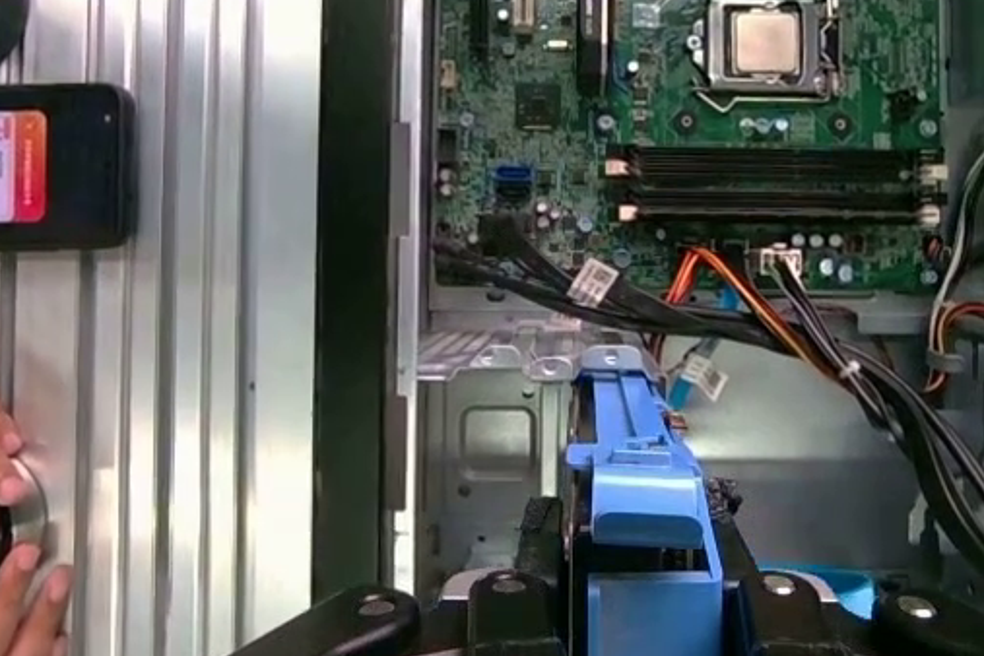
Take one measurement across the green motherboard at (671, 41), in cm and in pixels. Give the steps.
Actual span ≈ 24.4 cm
Edge pixels: (437, 35), (939, 48)
Span in pixels = √((939 - 437)² + (48 - 35)²) = 502 px
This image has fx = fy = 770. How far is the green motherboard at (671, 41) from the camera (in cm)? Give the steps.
Distance = focal length · actual span / span in pixels = 770 · 24.4 / 502 = 37.4 cm
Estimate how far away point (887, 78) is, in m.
0.372
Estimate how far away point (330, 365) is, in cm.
20.6
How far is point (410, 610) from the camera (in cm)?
10.1
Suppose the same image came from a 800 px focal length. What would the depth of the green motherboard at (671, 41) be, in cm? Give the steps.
Distance = focal length · actual span / span in pixels = 800 · 24.4 / 502 = 38.9 cm
